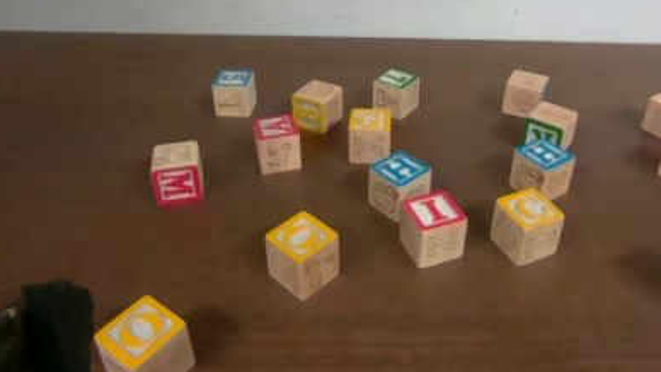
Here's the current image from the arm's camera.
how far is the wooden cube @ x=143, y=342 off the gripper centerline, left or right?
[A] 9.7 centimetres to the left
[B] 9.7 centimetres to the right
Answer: [A]
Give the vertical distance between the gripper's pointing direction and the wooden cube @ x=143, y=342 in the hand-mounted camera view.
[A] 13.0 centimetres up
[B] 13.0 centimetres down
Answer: [B]
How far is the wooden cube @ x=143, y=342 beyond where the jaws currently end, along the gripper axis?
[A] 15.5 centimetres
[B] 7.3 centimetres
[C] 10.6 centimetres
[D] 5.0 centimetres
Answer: [C]
